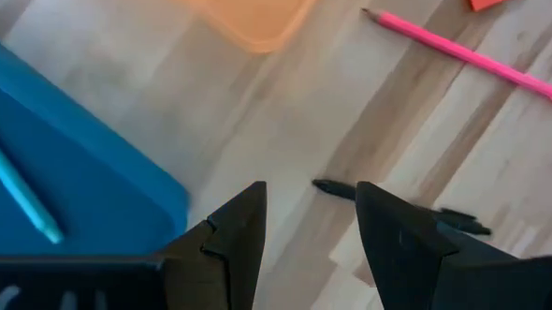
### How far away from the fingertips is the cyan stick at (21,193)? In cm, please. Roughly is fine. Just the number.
20

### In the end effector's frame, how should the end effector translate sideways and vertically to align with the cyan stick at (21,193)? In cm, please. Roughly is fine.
18 left and 4 down

